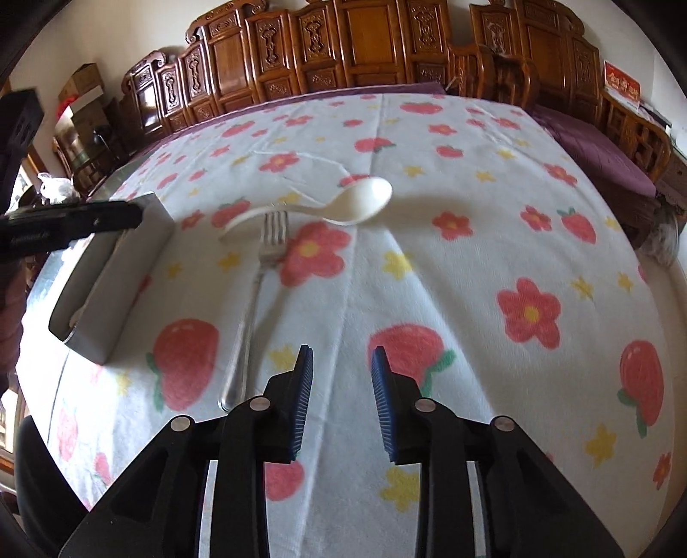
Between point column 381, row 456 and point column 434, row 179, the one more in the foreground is point column 381, row 456.
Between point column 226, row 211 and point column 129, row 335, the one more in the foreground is point column 129, row 335.
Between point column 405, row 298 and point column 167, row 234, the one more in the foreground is point column 405, row 298.
